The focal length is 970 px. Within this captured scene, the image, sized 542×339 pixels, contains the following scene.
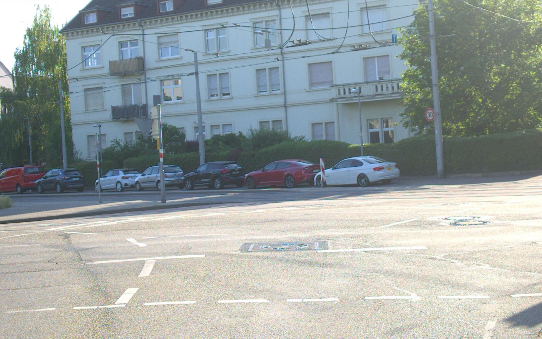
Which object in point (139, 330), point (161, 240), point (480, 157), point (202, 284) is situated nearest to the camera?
point (139, 330)

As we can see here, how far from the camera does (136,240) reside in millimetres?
16196

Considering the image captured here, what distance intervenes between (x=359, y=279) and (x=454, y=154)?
35.1 metres

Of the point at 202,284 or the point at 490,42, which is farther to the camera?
the point at 490,42

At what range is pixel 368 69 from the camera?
6872cm

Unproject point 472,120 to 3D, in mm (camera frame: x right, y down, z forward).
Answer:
(10435, -2325, 49567)

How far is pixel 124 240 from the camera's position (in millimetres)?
16269

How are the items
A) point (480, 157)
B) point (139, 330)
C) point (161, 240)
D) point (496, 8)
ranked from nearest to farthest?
point (139, 330) < point (161, 240) < point (480, 157) < point (496, 8)

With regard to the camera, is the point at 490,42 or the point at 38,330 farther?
the point at 490,42

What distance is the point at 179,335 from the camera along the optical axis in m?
7.87

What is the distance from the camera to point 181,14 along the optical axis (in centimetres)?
7592

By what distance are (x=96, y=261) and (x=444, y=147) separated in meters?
33.4

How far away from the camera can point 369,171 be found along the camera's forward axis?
44.7m

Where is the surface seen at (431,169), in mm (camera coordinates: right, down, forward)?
(7751, 157, 46183)

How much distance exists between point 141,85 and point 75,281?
6839 cm

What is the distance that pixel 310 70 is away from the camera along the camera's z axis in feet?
233

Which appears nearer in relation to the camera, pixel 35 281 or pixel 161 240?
pixel 35 281

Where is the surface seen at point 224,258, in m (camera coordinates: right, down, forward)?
(-0.60, 1.23, 12.91)

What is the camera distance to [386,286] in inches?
403

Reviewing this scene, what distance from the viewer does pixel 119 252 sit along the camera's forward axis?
1452cm

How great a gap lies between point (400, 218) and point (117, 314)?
1026cm

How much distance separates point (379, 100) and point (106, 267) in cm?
5693

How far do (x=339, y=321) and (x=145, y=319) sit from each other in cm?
176
